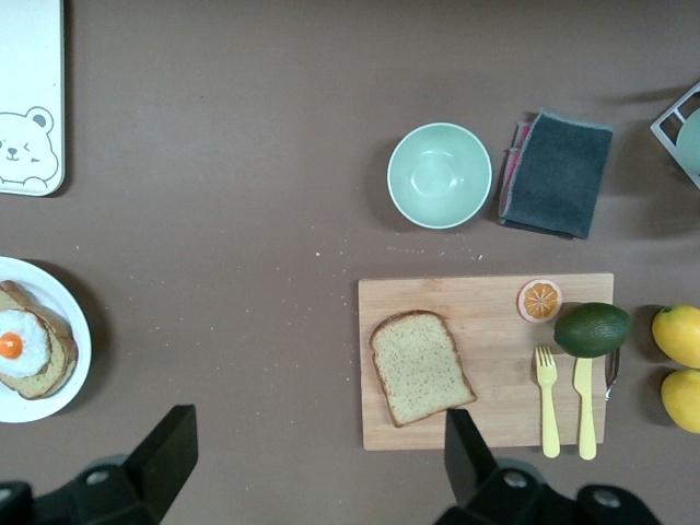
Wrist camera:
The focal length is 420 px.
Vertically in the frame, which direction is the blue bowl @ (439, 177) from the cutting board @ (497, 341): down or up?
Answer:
up
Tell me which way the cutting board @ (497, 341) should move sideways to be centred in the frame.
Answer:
left
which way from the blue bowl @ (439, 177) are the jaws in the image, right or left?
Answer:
left
